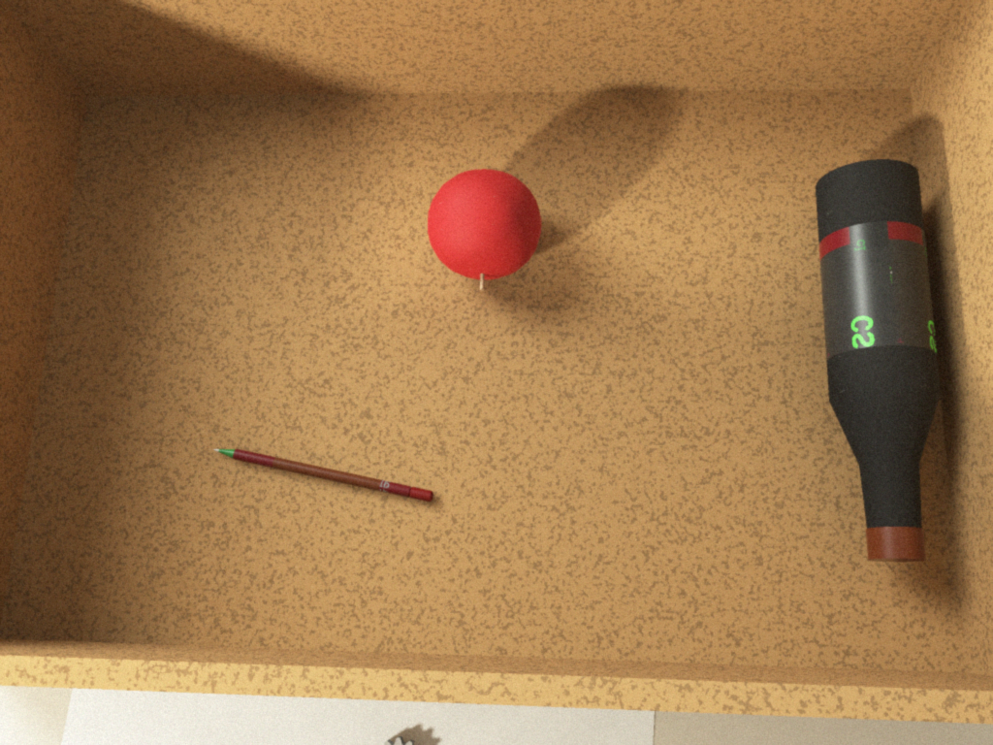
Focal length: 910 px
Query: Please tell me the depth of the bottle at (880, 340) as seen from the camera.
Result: about 51.2 centimetres
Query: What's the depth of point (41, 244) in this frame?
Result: about 60.0 centimetres
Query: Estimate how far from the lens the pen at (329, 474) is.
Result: about 56.5 centimetres
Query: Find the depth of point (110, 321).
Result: about 61.0 centimetres
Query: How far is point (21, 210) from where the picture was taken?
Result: about 57.8 centimetres
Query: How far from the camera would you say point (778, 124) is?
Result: about 61.5 centimetres
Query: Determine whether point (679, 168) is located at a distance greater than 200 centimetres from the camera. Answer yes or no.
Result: no
